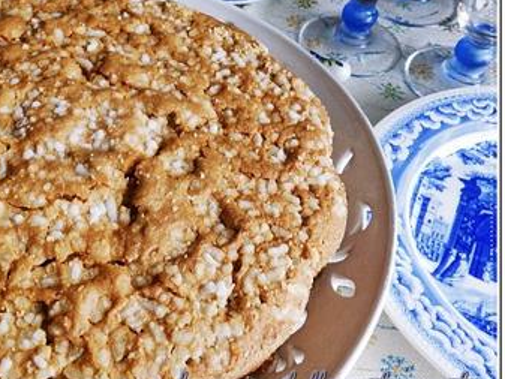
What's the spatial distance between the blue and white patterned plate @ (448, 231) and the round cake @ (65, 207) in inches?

approx 9.9 inches

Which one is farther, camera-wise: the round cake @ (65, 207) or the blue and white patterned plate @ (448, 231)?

It's the blue and white patterned plate.

